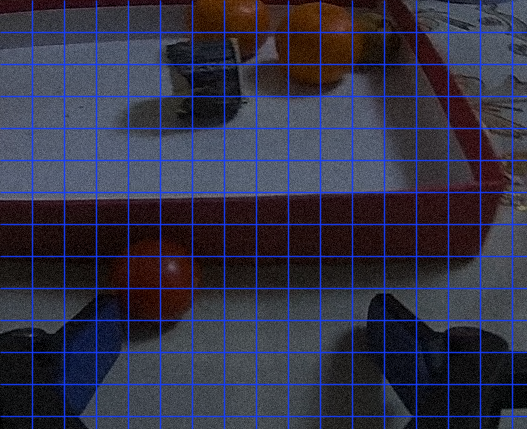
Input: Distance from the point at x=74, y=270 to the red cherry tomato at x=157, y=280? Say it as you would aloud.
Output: forty-three millimetres
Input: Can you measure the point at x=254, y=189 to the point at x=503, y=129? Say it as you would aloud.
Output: one hundred twenty-seven millimetres
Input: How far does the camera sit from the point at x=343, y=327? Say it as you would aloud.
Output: one hundred seventy millimetres
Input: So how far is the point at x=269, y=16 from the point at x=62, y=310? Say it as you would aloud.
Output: one hundred ninety-six millimetres
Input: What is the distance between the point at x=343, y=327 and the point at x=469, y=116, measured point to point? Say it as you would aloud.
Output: ninety-five millimetres
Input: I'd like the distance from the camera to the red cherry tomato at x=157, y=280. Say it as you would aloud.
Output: one hundred fifty-nine millimetres
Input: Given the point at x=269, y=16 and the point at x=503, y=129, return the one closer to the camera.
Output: the point at x=503, y=129
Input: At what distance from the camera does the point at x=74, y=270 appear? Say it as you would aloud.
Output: one hundred eighty-five millimetres
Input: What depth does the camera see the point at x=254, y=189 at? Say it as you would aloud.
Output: two hundred nineteen millimetres
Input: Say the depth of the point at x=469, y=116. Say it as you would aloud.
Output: two hundred two millimetres
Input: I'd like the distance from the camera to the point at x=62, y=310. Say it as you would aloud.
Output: one hundred seventy-three millimetres
